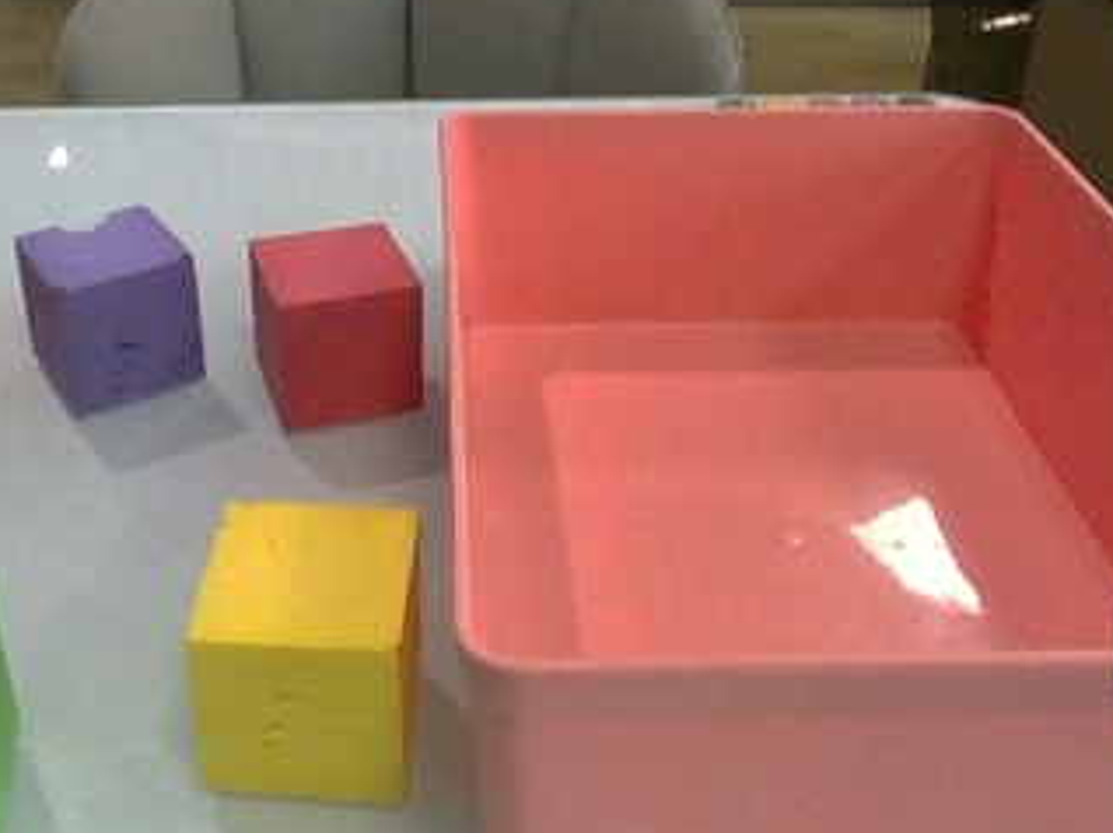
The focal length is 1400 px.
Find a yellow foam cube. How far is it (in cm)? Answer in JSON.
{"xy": [309, 603], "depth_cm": 39.1}
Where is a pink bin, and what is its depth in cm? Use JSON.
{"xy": [838, 407], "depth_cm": 57.7}
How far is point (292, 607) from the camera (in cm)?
39.0
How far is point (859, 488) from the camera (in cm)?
53.2
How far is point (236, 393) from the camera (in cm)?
60.0
